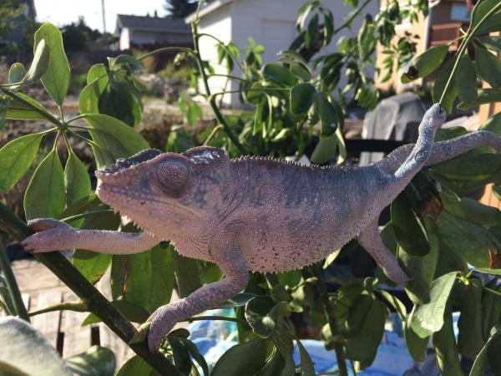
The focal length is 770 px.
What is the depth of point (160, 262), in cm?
48.0
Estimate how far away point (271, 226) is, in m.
0.392
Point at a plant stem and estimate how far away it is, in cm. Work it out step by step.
Position in the image: (208, 88)
Edge pixels: (199, 2), (241, 154)
Apparent size = √((241 - 199)² + (154 - 2)²) = 158 px
Actual size ≈ 12.2 cm
Distance from the camera = focal length × actual size / apparent size = 770 × 12.2 / 158 = 59.5 cm
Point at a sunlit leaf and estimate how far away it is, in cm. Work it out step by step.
Position in the image: (55, 64)
Edge pixels: (48, 23), (61, 105)
Apparent size = √((61 - 48)² + (105 - 23)²) = 83 px
Actual size ≈ 5.2 cm
Distance from the camera = focal length × actual size / apparent size = 770 × 5.2 / 83 = 48.2 cm
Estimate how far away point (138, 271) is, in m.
0.477
